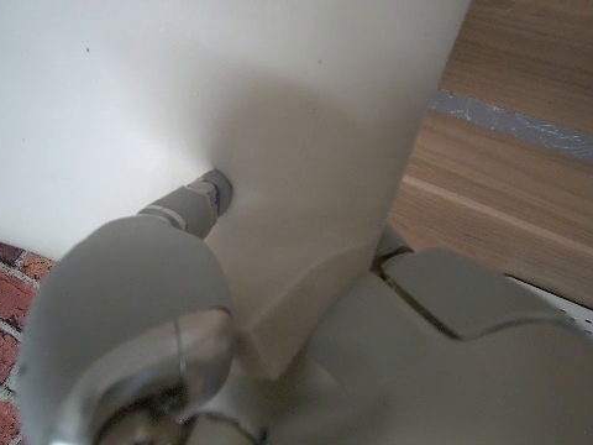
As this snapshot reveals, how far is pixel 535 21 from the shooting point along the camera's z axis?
0.188 metres

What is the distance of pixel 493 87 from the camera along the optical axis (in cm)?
22.6

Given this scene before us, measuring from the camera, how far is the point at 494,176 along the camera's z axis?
0.295 m

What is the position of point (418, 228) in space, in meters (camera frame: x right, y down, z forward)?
(0.163, 0.008, 0.413)

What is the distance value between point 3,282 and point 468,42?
0.636 meters

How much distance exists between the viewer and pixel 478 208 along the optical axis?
0.341 metres

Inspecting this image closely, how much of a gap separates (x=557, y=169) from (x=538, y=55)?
0.358 feet

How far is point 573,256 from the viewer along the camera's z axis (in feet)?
1.179

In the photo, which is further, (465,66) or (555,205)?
(555,205)

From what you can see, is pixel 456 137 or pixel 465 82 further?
pixel 456 137

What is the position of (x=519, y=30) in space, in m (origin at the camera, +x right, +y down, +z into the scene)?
(0.131, -0.106, 0.193)

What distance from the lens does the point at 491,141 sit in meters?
0.264

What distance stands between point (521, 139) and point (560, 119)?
2.4cm

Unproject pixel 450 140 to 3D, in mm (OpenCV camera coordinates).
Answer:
(134, -67, 274)

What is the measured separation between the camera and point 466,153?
28.2 centimetres

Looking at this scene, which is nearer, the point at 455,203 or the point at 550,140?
the point at 550,140

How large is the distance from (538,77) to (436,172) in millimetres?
110

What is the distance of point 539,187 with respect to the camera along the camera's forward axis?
29.0 cm

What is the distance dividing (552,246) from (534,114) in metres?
0.189

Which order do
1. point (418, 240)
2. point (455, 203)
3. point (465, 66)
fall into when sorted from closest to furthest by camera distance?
1. point (465, 66)
2. point (455, 203)
3. point (418, 240)

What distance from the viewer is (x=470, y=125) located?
0.844ft

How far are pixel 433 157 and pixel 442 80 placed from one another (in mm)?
81

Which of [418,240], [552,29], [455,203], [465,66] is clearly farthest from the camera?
[418,240]
